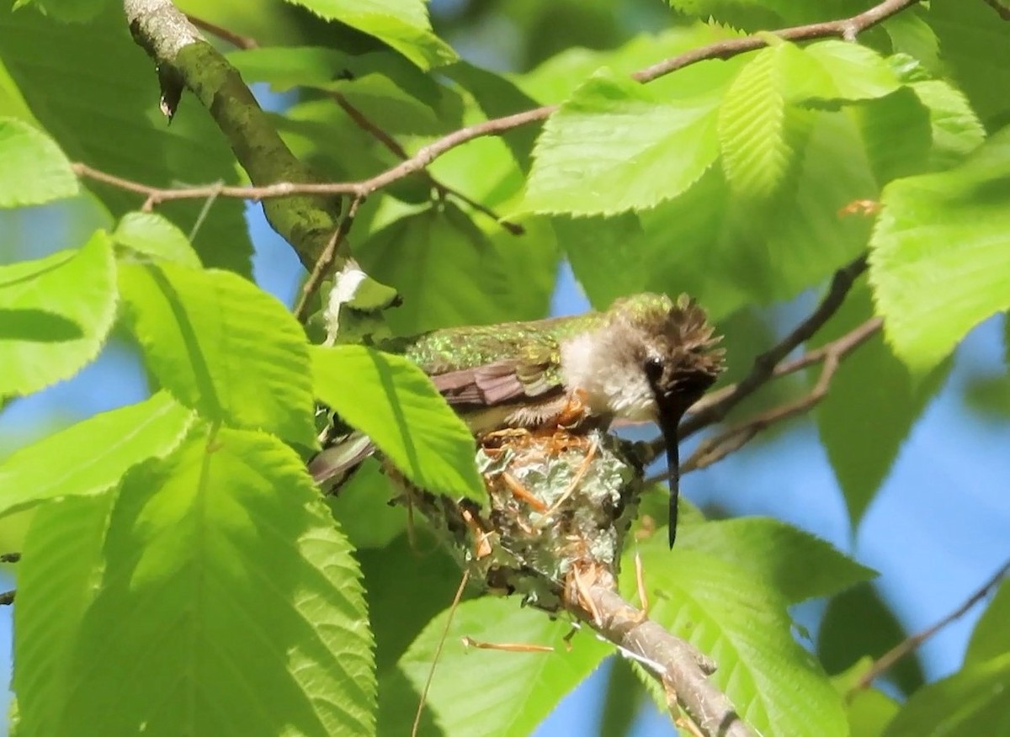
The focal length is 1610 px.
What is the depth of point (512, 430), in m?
0.211
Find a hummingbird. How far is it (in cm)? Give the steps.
Location: (566, 374)
Opposite edges: (309, 463), (721, 353)
Size in pixels = √((721 − 309)² + (463 − 353)²) = 426 px
True size ≈ 5.6 cm
Distance = focal length × true size / size in pixels = 1610 × 5.6 / 426 = 21.2 cm
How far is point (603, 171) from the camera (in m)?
0.160
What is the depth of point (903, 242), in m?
0.146
